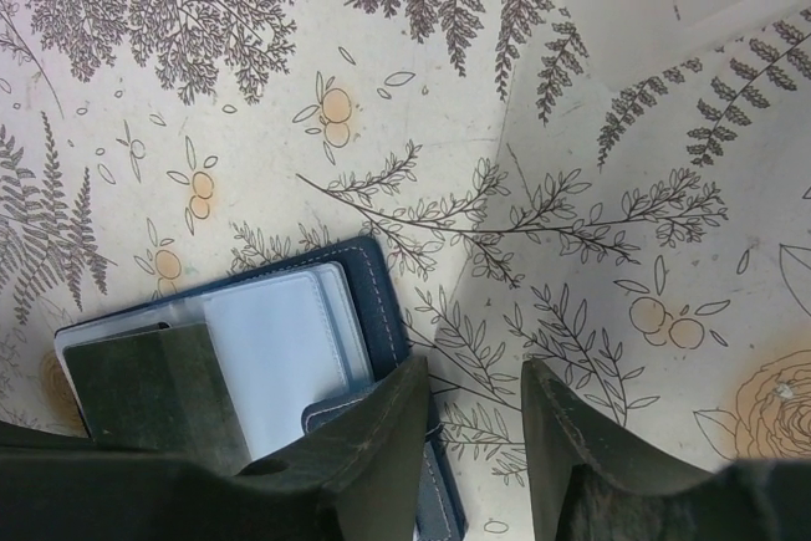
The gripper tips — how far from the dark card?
0.129 m.
